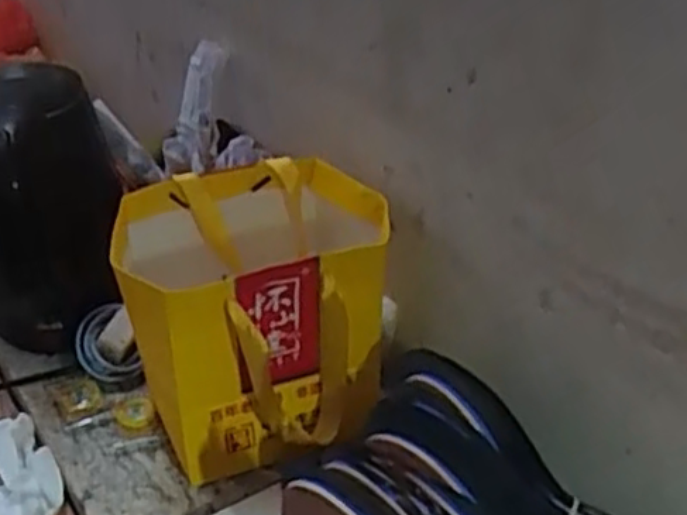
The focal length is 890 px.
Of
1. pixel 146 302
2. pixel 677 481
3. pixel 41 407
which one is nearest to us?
pixel 677 481

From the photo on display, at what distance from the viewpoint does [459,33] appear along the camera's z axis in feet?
2.178

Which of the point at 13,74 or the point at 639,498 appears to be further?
the point at 13,74

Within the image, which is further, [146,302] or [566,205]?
[146,302]

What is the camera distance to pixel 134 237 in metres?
0.742

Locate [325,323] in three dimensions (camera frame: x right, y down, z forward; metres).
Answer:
(-0.014, 0.051, 0.693)

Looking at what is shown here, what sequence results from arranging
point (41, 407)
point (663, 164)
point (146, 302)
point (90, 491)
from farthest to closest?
1. point (41, 407)
2. point (90, 491)
3. point (146, 302)
4. point (663, 164)

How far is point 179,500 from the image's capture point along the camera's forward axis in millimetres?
716

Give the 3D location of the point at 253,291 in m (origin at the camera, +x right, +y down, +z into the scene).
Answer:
(-0.065, 0.025, 0.644)

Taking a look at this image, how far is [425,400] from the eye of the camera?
62.2 centimetres

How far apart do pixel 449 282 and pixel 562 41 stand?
0.229 meters

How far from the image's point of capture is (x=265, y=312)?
664 millimetres

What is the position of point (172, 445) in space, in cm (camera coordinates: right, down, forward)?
(-14.2, 15.6, 73.4)

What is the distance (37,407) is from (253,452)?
0.217 metres

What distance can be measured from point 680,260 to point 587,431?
158 millimetres

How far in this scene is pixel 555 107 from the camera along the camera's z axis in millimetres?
552

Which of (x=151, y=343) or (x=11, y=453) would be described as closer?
(x=151, y=343)

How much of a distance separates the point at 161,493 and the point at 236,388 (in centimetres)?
11.2

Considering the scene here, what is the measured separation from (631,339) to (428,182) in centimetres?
19.3

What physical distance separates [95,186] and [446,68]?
0.312 meters

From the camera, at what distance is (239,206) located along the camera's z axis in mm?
767

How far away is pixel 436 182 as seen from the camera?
672 millimetres

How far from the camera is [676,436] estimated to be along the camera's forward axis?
0.554 meters
